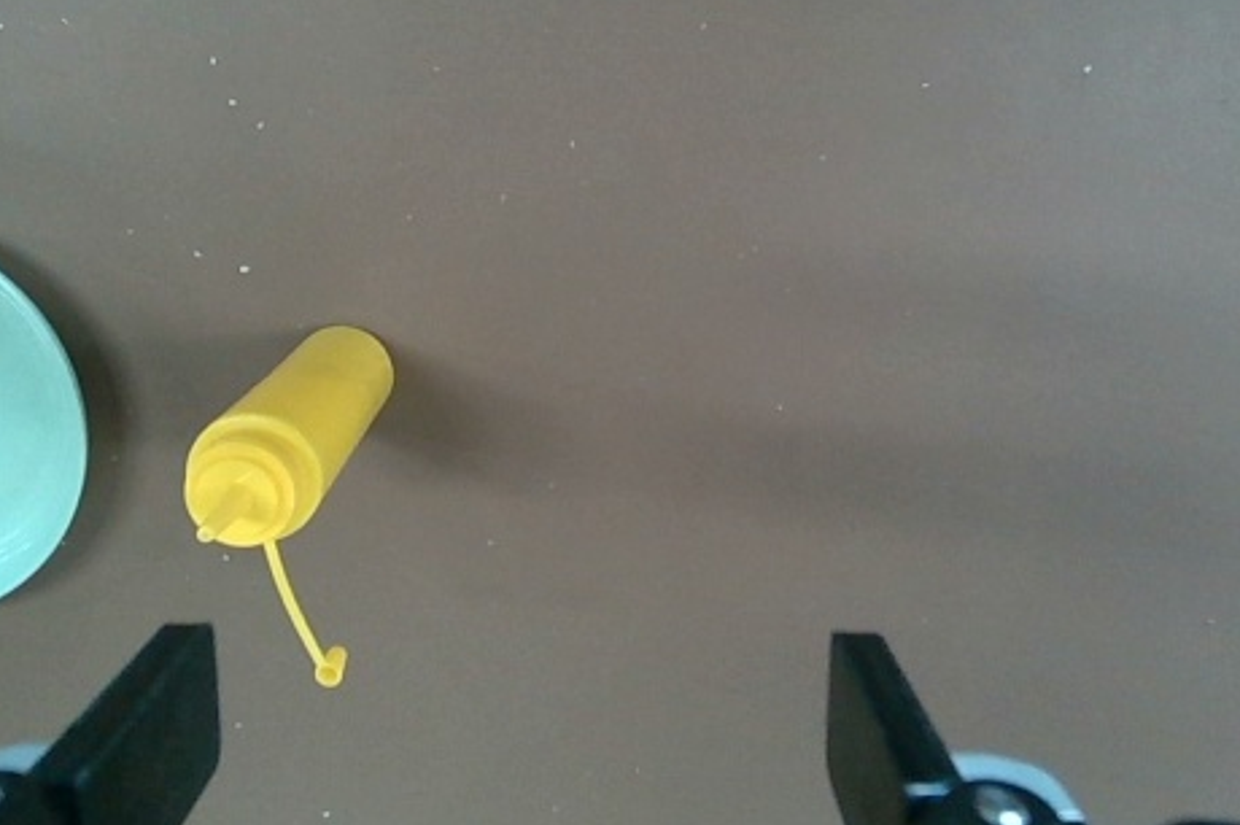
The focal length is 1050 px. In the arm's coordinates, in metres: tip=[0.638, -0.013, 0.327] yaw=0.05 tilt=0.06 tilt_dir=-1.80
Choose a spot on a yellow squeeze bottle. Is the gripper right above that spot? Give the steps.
Yellow squeeze bottle: at (276, 451)
Going straight down, the gripper lands at: (584, 278)
Error right in the image ≈ -0.103 m
Error up in the image ≈ -0.034 m
Image right, in the arm's axes = (cos(yaw), sin(yaw)) = (cos(0.05), sin(0.05)) = (0.999, 0.050)
Image up, in the arm's axes = (-sin(yaw), cos(yaw)) = (-0.050, 0.999)
Move = error right * image right + error up * image up = -0.103 * (0.999, 0.050) + (-0.034) * (-0.050, 0.999) = (-0.101, -0.039) m
Goal = tip + move = (0.638, -0.013) + (-0.101, -0.039) = (0.537, -0.052) m
Length of the move = sqrt((-0.101)^2 + (-0.039)^2) = 0.108 m
Lined up (within 0.02 m)? 0.108 >= 0.02, so no
